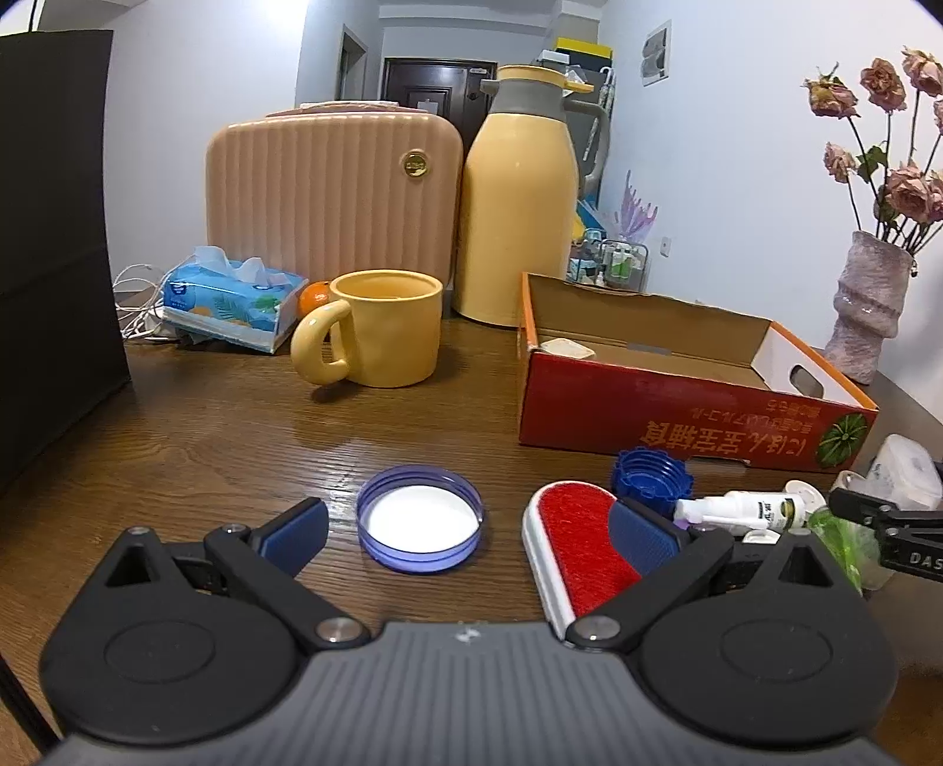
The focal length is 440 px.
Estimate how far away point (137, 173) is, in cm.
212.4
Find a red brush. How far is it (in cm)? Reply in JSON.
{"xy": [577, 567], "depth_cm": 17.9}
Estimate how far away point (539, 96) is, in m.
0.407
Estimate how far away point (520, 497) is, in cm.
26.1
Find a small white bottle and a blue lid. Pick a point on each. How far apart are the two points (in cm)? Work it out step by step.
Small white bottle: at (738, 511), depth ≈ 22.1 cm
Blue lid: at (420, 517), depth ≈ 23.3 cm
Difference in the image plane ≈ 18.7 cm
Depth difference = 23.3 - 22.1 = 1.2 cm
Distance = sqrt(difference in the image plane^2 + depth difference^2) = sqrt(18.7^2 + 1.2^2) = 18.7 cm
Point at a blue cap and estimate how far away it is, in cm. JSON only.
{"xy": [653, 469], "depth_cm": 27.4}
